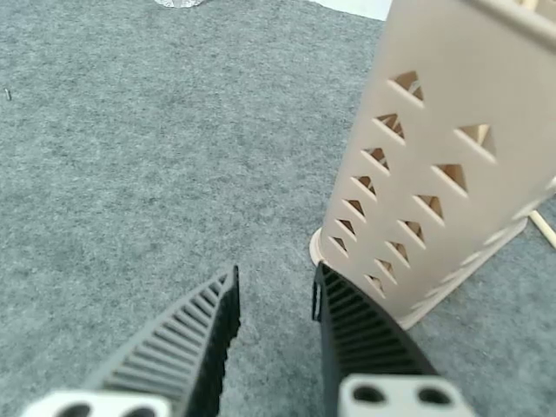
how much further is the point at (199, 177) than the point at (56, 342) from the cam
Roughly 2.2 in
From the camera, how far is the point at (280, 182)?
Roughly 8.8 in
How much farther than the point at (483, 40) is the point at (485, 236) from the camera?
Roughly 0.9 in
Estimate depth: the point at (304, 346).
Roughly 7.0 in
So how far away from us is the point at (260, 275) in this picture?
Roughly 7.6 in
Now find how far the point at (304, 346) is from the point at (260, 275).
Roughly 1.5 in
